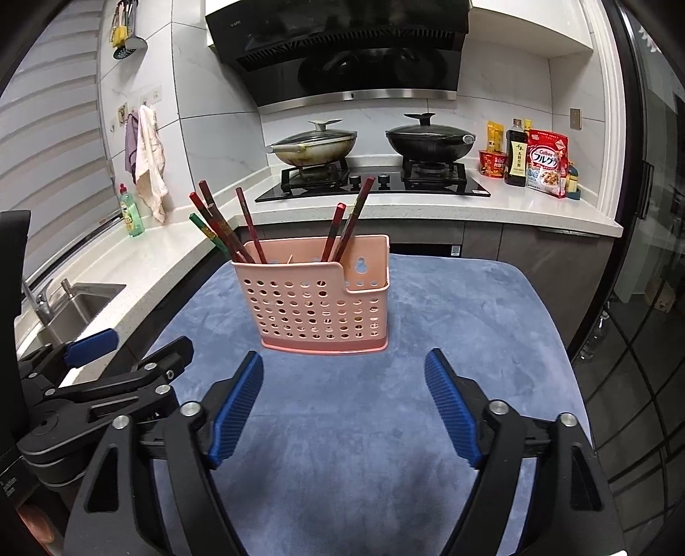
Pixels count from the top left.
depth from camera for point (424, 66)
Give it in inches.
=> 28.6 in
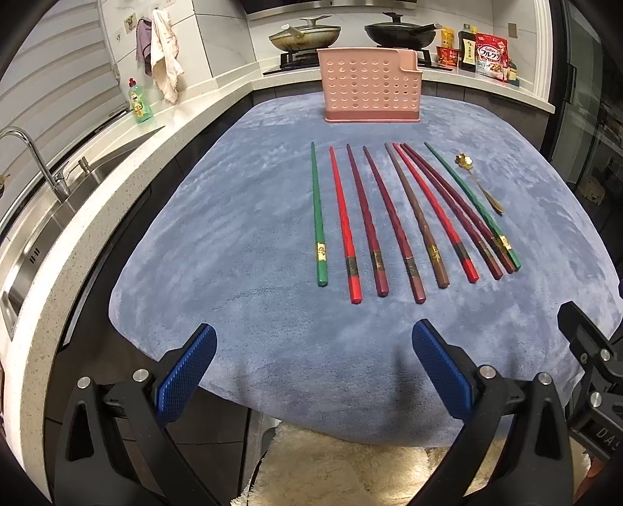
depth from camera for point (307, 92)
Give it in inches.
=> 28.1 in
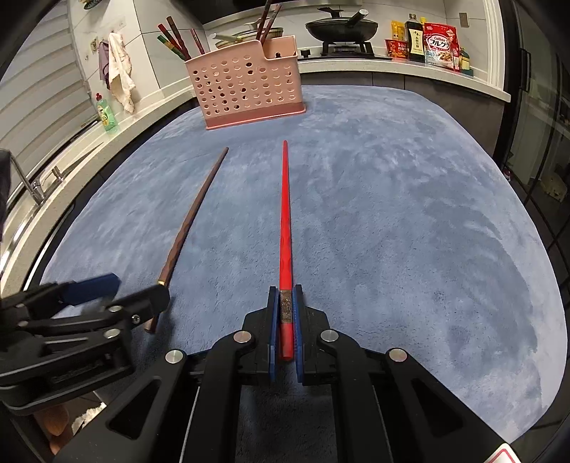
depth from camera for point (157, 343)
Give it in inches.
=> 4.6 in
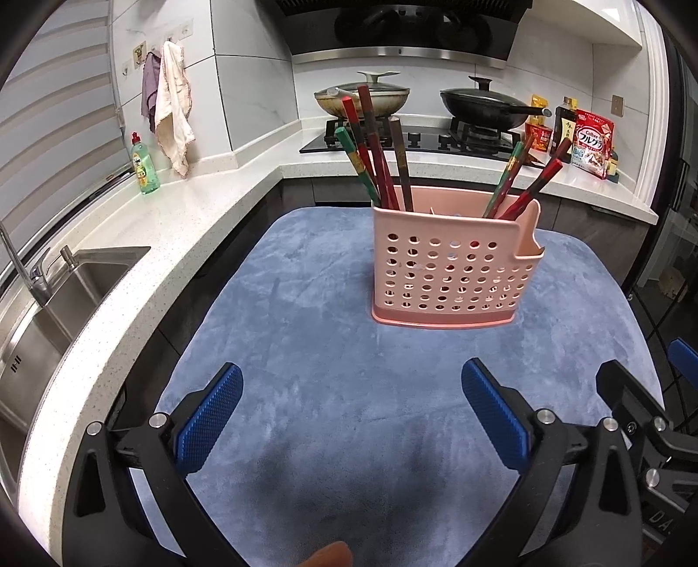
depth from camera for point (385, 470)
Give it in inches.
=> 7.4 in
